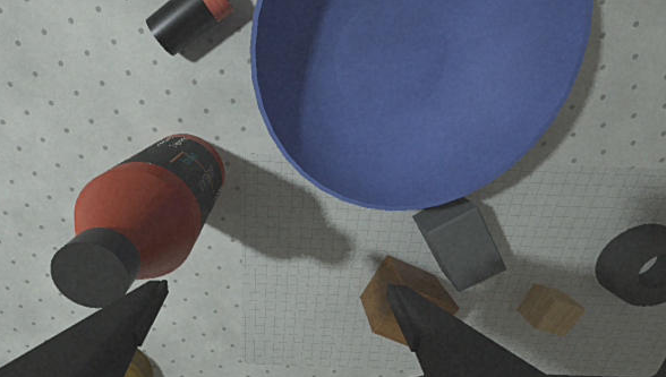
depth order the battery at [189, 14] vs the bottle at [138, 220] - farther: the battery
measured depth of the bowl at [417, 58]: 255 millimeters
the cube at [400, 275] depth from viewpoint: 275 millimeters
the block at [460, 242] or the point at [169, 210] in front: the point at [169, 210]
